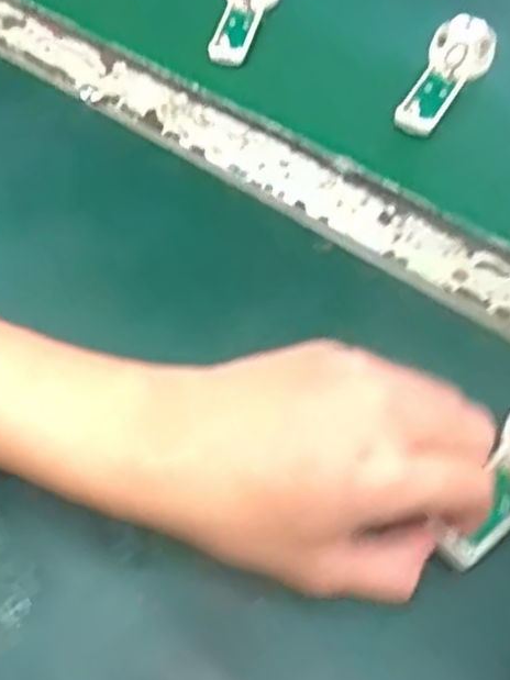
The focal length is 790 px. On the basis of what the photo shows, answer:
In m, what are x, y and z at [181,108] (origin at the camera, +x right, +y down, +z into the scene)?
(-0.047, -0.149, 0.498)

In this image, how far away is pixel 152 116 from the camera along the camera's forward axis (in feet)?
1.606

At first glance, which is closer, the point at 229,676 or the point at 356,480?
the point at 356,480

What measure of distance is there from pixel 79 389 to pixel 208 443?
5.9 centimetres

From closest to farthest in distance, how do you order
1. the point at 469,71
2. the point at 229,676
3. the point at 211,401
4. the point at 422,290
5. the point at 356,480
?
1. the point at 356,480
2. the point at 211,401
3. the point at 229,676
4. the point at 422,290
5. the point at 469,71

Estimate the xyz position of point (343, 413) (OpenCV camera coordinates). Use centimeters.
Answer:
(3.0, 2.5, 27.8)

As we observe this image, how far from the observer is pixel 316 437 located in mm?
278

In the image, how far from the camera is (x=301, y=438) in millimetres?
279

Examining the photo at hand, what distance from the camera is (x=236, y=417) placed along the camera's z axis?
293 millimetres

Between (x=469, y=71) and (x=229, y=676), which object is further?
(x=469, y=71)

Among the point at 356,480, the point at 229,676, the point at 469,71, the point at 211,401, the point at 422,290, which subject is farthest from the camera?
the point at 469,71

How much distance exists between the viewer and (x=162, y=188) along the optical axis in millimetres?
453

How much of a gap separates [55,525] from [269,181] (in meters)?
0.229

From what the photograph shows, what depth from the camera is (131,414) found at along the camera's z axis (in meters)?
0.302

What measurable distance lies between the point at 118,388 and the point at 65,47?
12.29 inches

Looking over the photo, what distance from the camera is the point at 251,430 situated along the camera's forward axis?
0.944ft

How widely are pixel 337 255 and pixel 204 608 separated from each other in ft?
0.644

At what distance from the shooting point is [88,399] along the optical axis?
1.012ft

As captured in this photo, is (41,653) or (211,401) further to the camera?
(41,653)

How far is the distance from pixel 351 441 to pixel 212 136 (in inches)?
10.69

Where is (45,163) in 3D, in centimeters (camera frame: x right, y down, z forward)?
(-12.7, -10.7, 46.7)

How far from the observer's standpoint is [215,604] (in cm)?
34.8

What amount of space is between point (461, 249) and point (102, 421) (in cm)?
23.4
